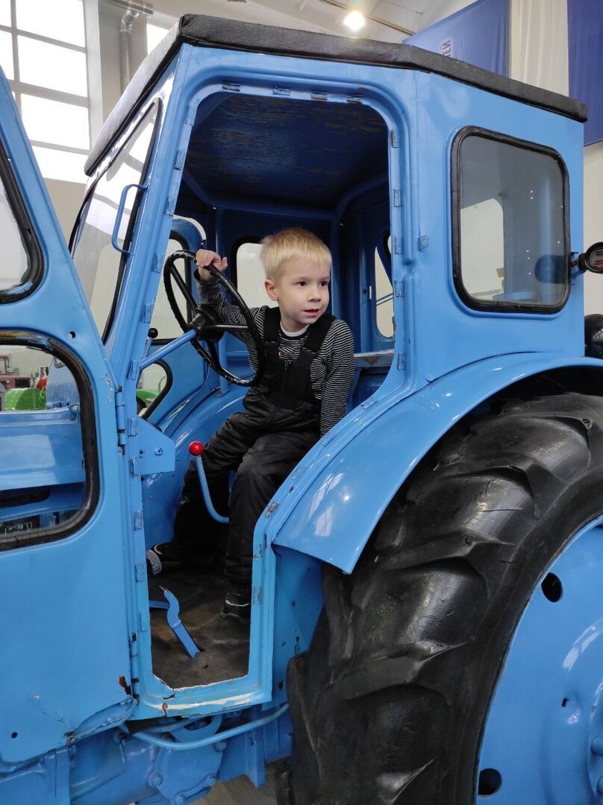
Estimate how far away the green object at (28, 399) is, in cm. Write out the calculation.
Opposite edges: (5, 399), (46, 398)
Physical size ≈ 17.2 cm
Apparent size = sqrt((46 - 5)^2 + (399 - 398)^2) = 41 px
Focal length ≈ 560 px
Depth = focal length * physical size / apparent size = 560 * 17.2 / 41 = 234.9 cm
